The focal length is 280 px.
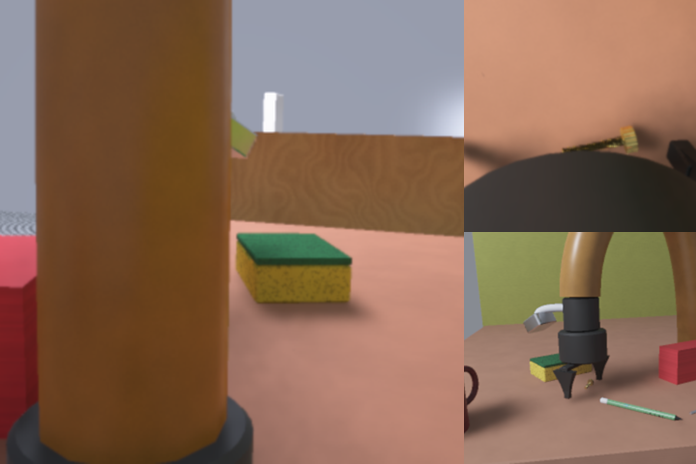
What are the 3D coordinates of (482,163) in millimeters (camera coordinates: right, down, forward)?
(-49, 24, 136)

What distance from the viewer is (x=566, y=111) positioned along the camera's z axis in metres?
0.126

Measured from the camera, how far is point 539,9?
0.336 ft

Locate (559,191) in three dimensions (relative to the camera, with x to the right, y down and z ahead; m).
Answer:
(-0.004, 0.014, 0.050)

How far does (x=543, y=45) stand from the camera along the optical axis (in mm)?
109

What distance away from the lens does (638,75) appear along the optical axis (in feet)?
0.397

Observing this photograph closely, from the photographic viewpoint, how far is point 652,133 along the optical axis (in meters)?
0.137

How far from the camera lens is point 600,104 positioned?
0.126 m

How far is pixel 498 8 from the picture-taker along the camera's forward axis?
0.328ft

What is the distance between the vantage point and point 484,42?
0.106m

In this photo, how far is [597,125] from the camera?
13.2cm
